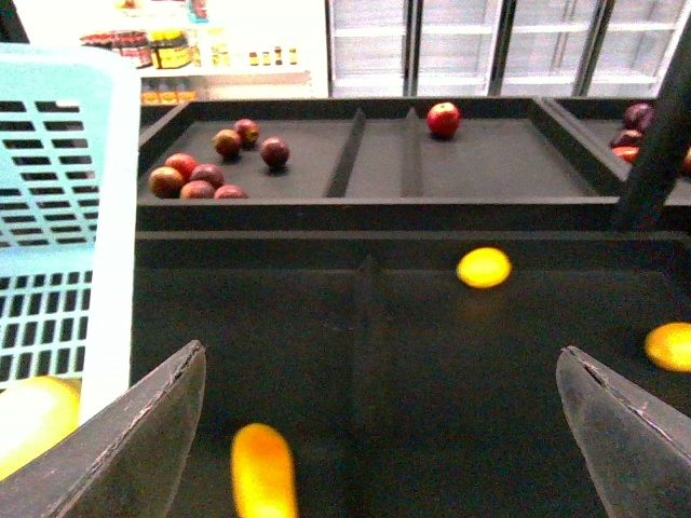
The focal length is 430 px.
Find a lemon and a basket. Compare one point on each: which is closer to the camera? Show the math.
Lemon: pixel (483, 267), depth ≈ 69.4 cm
Basket: pixel (68, 99), depth ≈ 28.3 cm
Depths: 28.3 < 69.4
Answer: basket
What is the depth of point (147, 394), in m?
0.078
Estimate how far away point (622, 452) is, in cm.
7.9
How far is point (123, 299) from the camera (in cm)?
20.8
